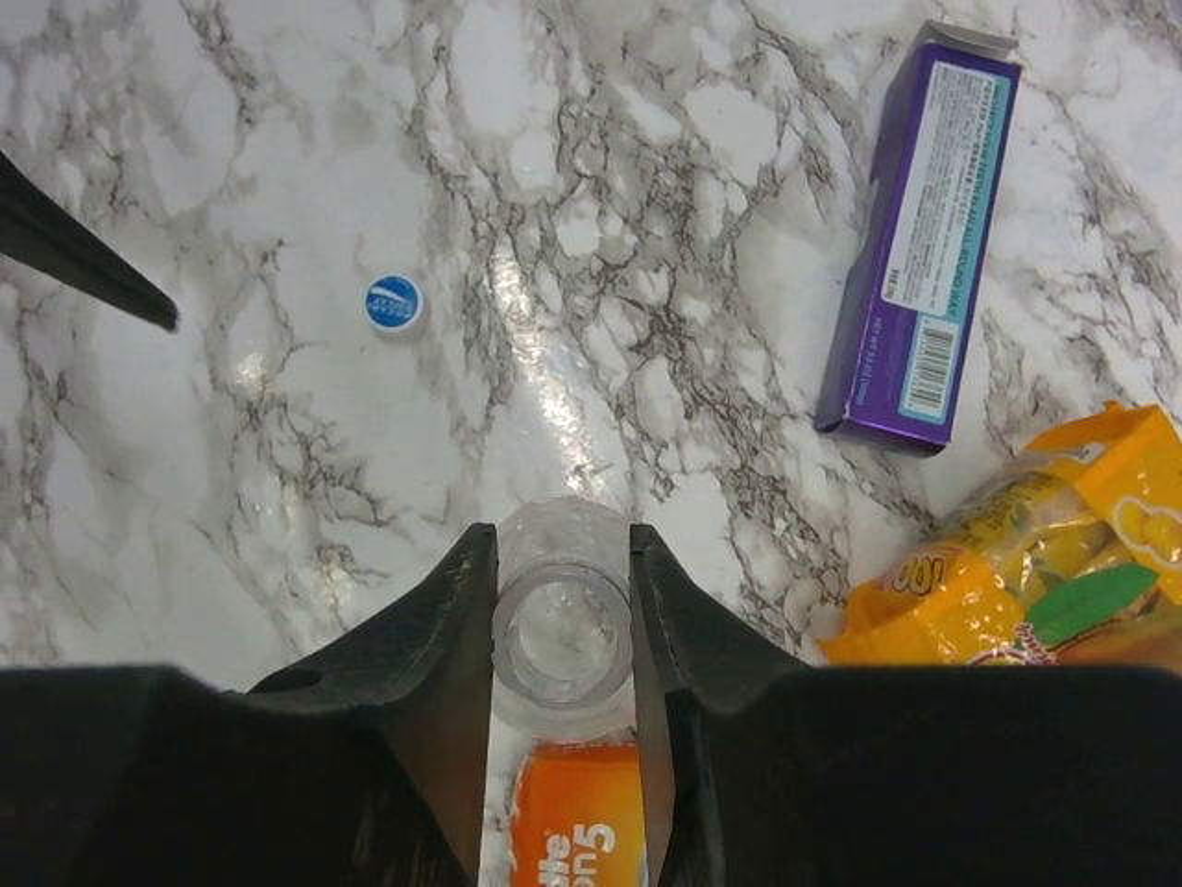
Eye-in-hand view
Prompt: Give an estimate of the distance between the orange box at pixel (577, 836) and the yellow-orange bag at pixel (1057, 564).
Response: 22.5 centimetres

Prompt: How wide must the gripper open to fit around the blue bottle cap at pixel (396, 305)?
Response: 2.6 centimetres

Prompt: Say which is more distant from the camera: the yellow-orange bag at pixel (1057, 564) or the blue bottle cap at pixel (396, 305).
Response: The blue bottle cap

